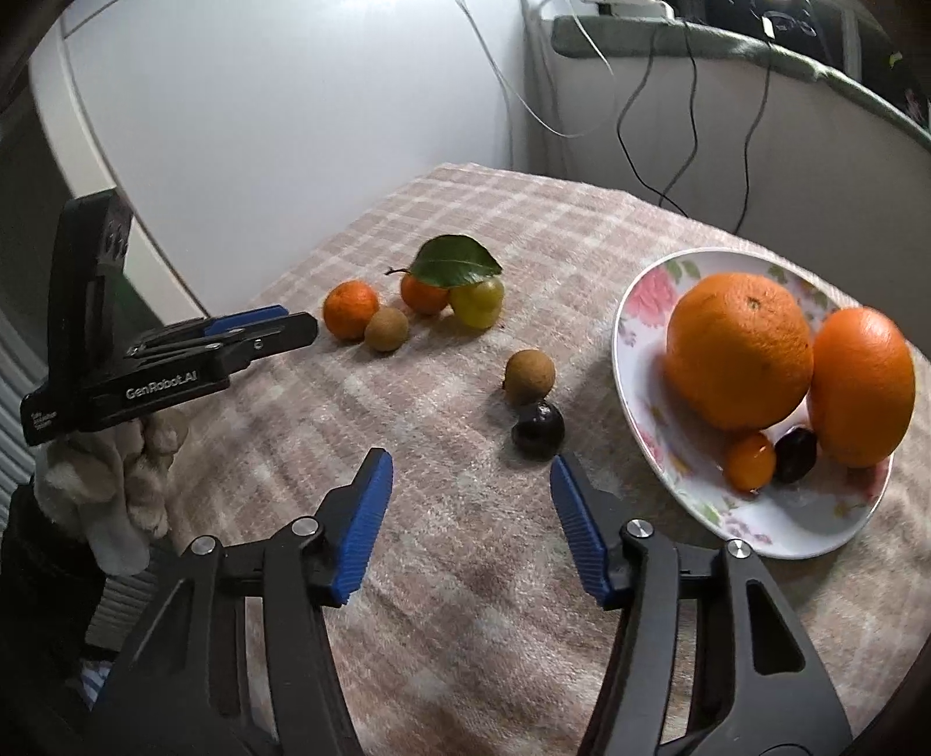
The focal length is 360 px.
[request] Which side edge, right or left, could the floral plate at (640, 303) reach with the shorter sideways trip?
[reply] Right.
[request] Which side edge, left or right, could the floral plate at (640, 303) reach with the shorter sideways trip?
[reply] Right.
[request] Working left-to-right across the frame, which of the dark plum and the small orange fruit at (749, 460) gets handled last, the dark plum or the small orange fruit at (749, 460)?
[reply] The small orange fruit.
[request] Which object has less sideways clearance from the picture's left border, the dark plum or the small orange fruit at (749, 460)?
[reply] The dark plum.
